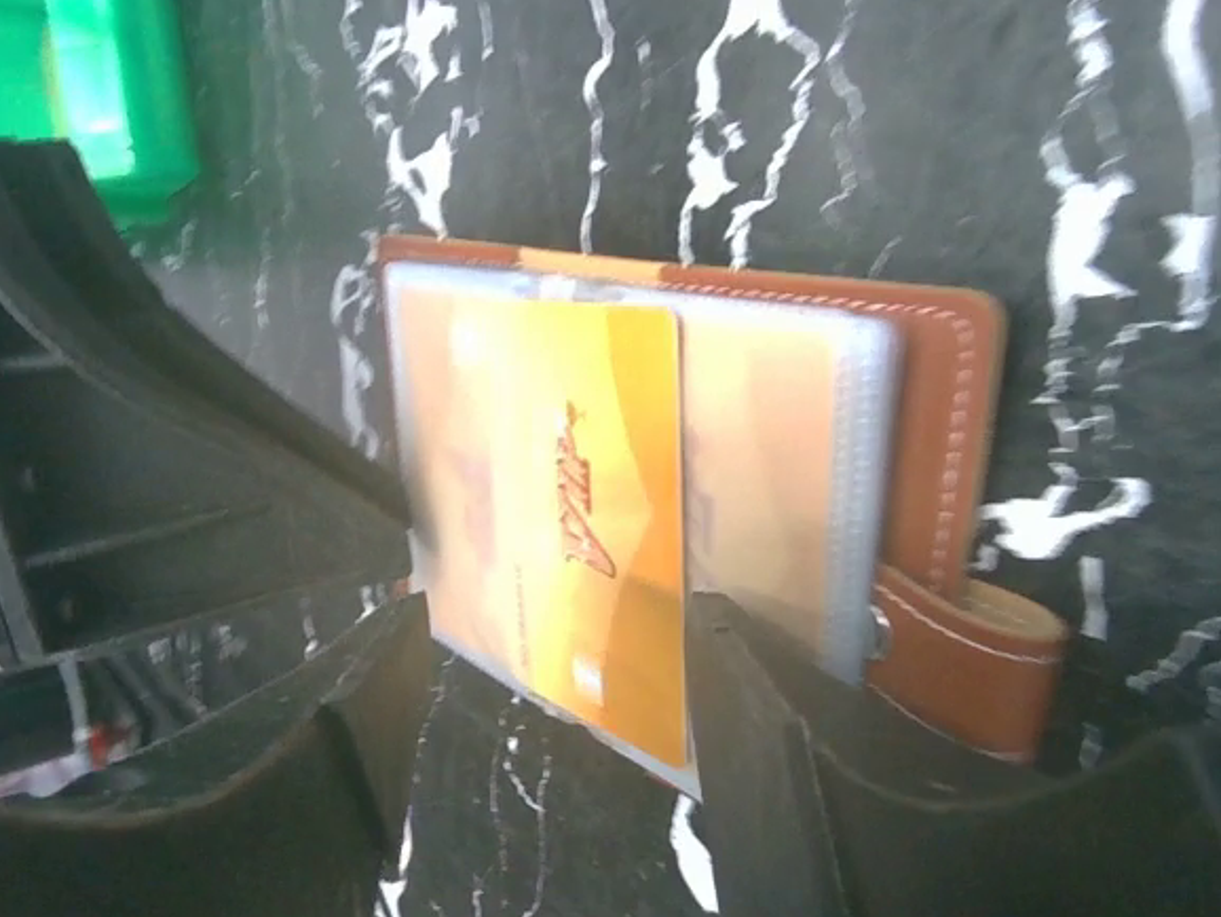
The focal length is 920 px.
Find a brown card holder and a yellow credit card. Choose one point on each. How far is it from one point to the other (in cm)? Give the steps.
Brown card holder: pixel (972, 651), depth ~ 12.7 cm
Yellow credit card: pixel (543, 468), depth ~ 18.5 cm
Gap across the image ~ 6.7 cm
Depth gap = 18.5 - 12.7 = 5.8 cm
Distance = sqrt(gap across the image**2 + depth gap**2) = sqrt(6.7**2 + 5.8**2) = 8.9 cm
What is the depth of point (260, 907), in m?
0.07
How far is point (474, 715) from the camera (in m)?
0.25
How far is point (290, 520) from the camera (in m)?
0.20
